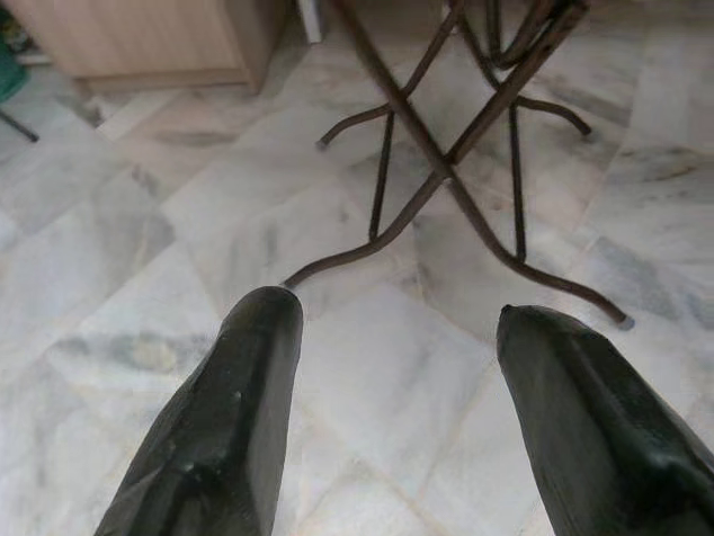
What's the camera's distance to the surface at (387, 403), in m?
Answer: Roughly 0.815 meters.
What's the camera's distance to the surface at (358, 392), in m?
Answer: Roughly 0.832 meters.
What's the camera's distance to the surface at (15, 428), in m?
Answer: Roughly 0.888 meters.
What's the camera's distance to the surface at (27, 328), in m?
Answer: Roughly 0.998 meters.
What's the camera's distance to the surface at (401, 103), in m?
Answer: Roughly 0.620 meters.
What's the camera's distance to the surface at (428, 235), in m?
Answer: Roughly 0.979 meters.
